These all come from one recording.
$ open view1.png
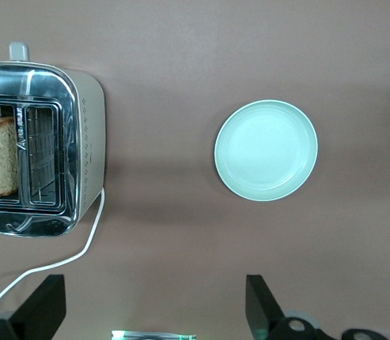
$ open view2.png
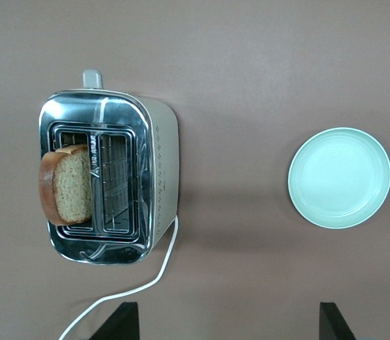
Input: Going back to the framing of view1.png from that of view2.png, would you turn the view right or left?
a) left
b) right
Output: b) right
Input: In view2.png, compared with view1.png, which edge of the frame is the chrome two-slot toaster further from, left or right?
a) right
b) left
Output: b) left
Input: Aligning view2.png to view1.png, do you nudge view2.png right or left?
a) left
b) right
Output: a) left
